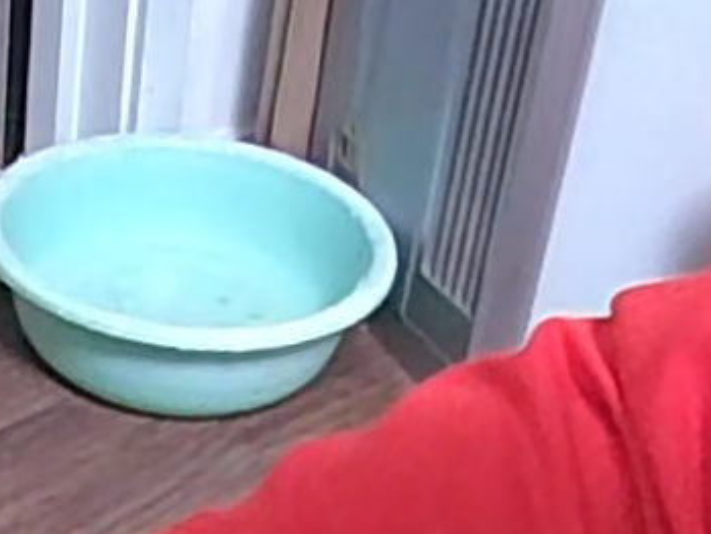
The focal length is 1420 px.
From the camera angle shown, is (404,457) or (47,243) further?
(47,243)

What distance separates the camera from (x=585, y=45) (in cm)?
115.0

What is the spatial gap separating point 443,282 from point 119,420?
0.30m

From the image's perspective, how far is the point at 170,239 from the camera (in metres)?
1.25

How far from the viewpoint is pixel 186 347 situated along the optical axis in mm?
1078

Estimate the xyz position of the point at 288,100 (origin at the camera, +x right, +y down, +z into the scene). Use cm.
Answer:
(-6.2, -15.4, 131.6)

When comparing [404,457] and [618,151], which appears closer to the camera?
[404,457]

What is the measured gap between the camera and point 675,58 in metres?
1.22

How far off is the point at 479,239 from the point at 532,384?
89.8cm

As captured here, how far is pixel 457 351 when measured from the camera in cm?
126.7

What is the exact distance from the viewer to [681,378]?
0.31 meters

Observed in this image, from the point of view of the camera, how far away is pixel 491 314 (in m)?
1.24

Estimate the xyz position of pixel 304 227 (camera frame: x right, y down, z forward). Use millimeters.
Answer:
(-46, -35, 1273)

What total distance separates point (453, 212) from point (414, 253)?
0.05 meters

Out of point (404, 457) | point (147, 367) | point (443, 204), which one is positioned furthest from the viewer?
point (443, 204)

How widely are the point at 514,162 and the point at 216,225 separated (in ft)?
0.86

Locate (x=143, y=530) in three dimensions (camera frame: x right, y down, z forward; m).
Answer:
(-0.157, 0.194, 1.054)

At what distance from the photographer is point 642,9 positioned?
1175 mm

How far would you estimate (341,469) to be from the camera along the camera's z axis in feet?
1.05

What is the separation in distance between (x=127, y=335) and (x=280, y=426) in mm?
173

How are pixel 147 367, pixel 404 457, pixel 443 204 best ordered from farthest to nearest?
pixel 443 204
pixel 147 367
pixel 404 457

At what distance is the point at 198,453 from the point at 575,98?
16.30 inches
